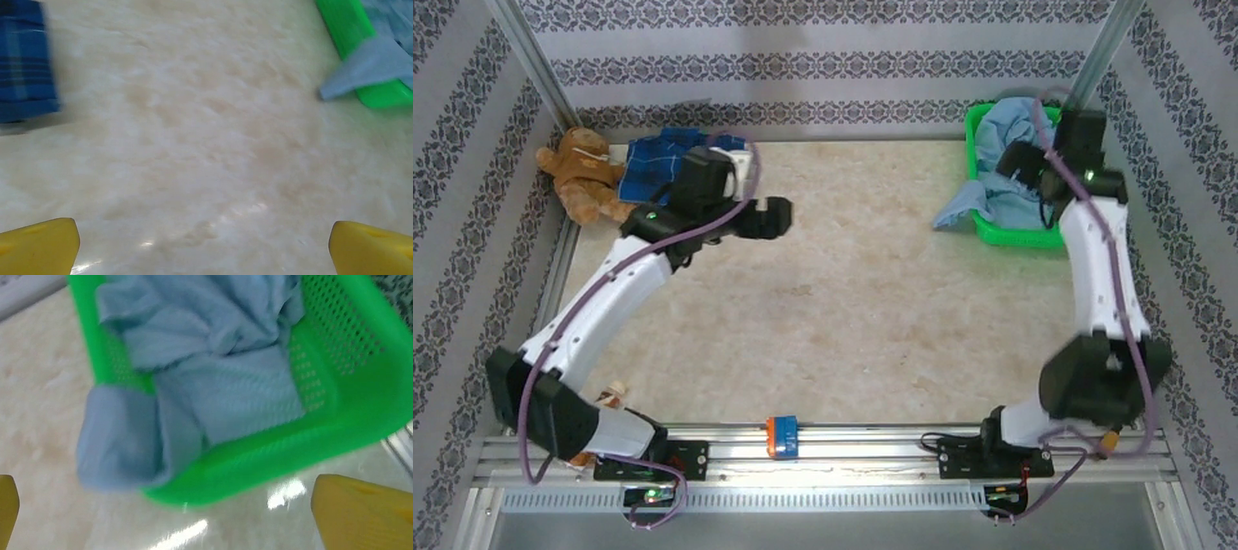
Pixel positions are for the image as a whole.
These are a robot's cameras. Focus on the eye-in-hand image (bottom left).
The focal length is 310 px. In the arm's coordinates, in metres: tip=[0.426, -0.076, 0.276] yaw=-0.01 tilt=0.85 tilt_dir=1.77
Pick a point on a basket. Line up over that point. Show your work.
Basket: pixel (267, 468)
Where the gripper would land: (213, 492)
Error right in the picture ~ 0.043 m
Error up in the picture ~ 0.017 m
Picture right, in the arm's axes = (cos(yaw), sin(yaw)) = (cos(-0.01), sin(-0.01)) = (1.000, -0.010)
Picture up, in the arm's axes = (-sin(yaw), cos(yaw)) = (0.010, 1.000)
Move = error right * picture right + error up * picture up = 0.043 * (1.000, -0.010) + 0.017 * (0.010, 1.000) = (0.043, 0.017) m
Target = tip + move = (0.426, -0.076) + (0.043, 0.017) = (0.469, -0.059) m
Length of the move = sqrt(0.043**2 + 0.017**2) = 0.046 m
Lined up before moving (within 0.02 m)? 0.046 >= 0.02, so no
